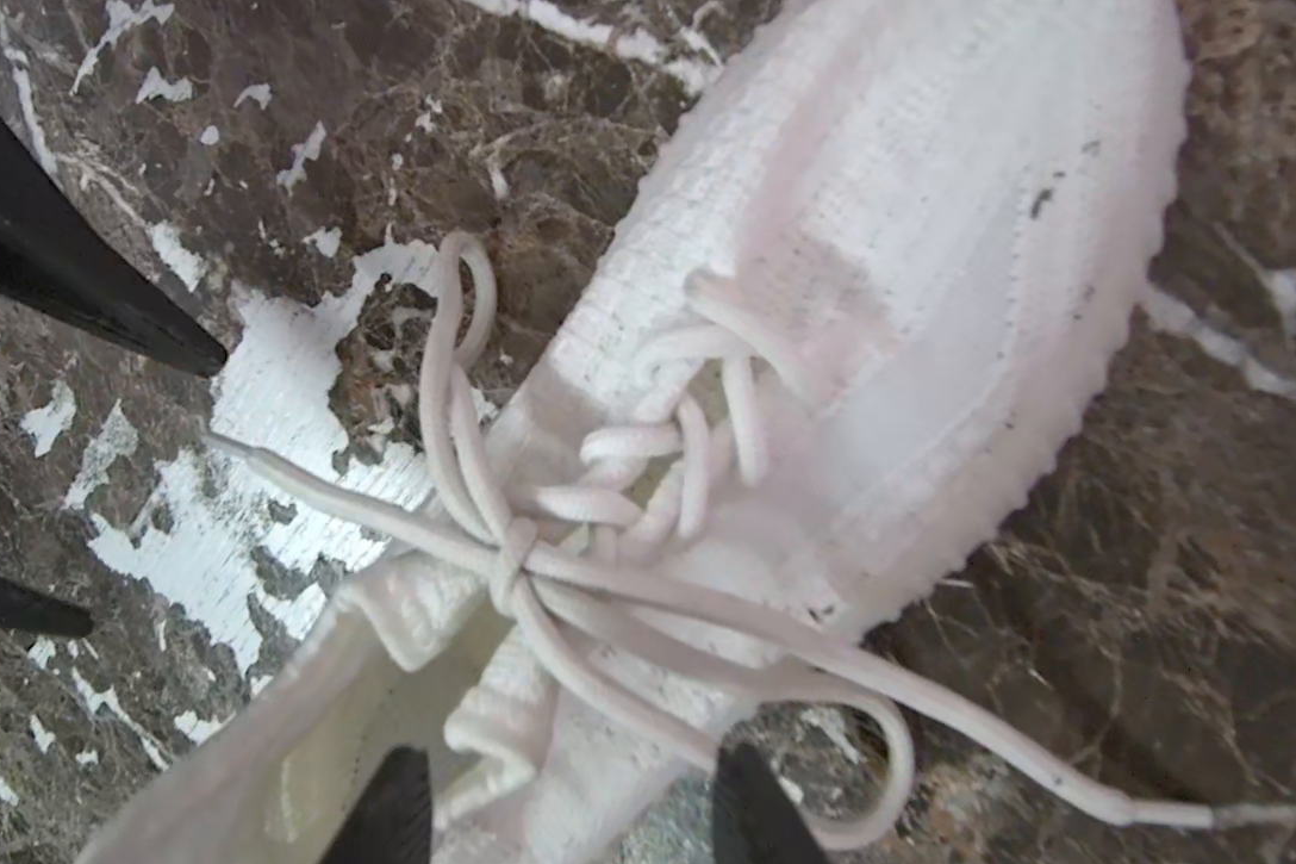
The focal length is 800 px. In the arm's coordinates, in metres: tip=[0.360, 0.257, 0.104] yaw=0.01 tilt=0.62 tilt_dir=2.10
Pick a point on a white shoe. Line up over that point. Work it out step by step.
White shoe: pixel (815, 379)
Where the gripper would land: (636, 692)
Offset right in the picture ≈ 0.027 m
Offset up in the picture ≈ 0.046 m
Picture right, in the arm's axes = (cos(yaw), sin(yaw)) = (cos(0.01), sin(0.01)) = (1.000, 0.010)
Picture up, in the arm's axes = (-sin(yaw), cos(yaw)) = (-0.010, 1.000)
Move = offset right × picture right + offset up × picture up = 0.027 × (1.000, 0.010) + 0.046 × (-0.010, 1.000) = (0.027, 0.046) m
Target = tip + move = (0.360, 0.257) + (0.027, 0.046) = (0.387, 0.303) m
Distance to move = √(0.027² + 0.046²) = 0.053 m
Lined up to begin with (within 0.02 m)? 0.053 ≥ 0.02, so no
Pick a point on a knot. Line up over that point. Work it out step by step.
Knot: pixel (521, 533)
Where the gripper would land: (636, 692)
Offset right in the picture ≈ -0.018 m
Offset up in the picture ≈ 0.023 m
Picture right, in the arm's axes = (cos(yaw), sin(yaw)) = (cos(0.01), sin(0.01)) = (1.000, 0.010)
Picture up, in the arm's axes = (-sin(yaw), cos(yaw)) = (-0.010, 1.000)
Move = offset right × picture right + offset up × picture up = -0.018 × (1.000, 0.010) + 0.023 × (-0.010, 1.000) = (-0.018, 0.023) m
Target = tip + move = (0.360, 0.257) + (-0.018, 0.023) = (0.342, 0.280) m
Distance to move = √((-0.018)² + 0.023²) = 0.029 m
Lined up to begin with (within 0.02 m)? 0.029 ≥ 0.02, so no
